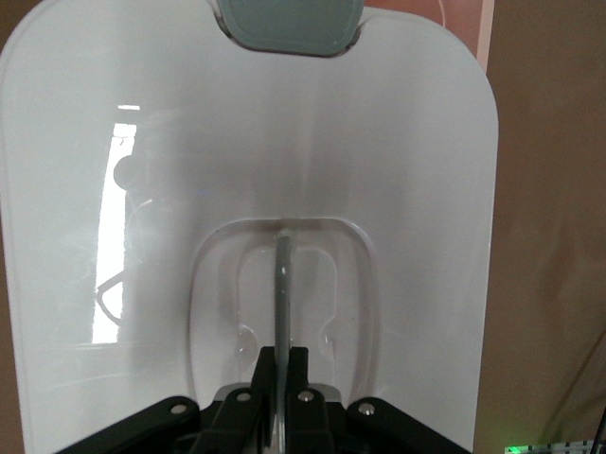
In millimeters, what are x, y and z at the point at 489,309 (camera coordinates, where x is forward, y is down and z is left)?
(520, 112, -261)

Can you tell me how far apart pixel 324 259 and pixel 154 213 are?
0.281 feet

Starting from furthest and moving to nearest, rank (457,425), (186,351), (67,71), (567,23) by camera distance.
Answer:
(567,23) > (457,425) > (186,351) > (67,71)

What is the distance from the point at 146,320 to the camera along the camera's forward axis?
0.18 metres

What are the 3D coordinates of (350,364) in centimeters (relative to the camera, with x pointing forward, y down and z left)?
(19.4, 7.1, -2.4)

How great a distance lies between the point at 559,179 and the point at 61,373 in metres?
0.62

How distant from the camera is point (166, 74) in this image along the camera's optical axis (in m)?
0.16

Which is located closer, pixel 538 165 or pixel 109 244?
pixel 109 244

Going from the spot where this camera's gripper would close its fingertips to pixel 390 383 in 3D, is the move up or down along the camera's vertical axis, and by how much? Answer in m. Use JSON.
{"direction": "down", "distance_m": 0.021}

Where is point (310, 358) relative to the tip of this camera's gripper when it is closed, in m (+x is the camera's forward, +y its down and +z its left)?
(0.025, 0.004, -0.012)

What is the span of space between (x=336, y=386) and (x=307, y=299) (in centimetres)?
5.0

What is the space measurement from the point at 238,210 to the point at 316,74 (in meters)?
0.07

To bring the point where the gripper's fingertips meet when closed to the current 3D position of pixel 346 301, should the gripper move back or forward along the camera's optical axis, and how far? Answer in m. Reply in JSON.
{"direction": "forward", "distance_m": 0.028}

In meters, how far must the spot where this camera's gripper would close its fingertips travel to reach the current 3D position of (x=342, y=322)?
0.04

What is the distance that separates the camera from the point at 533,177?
516 millimetres

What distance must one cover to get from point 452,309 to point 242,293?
0.11m

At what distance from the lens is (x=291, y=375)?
0.442 feet

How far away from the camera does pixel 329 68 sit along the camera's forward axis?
174 mm

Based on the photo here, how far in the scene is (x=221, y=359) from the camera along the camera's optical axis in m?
0.18

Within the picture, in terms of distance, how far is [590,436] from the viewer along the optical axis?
611 millimetres

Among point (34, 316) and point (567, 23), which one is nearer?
point (34, 316)

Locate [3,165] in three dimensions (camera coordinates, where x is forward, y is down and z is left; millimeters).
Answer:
(149, -27, 124)

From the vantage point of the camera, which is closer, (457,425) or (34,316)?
(34,316)

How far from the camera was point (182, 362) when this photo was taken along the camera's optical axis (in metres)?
0.18

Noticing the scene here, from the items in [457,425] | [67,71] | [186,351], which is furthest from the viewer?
[457,425]

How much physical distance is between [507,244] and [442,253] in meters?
0.38

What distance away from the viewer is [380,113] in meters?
0.18
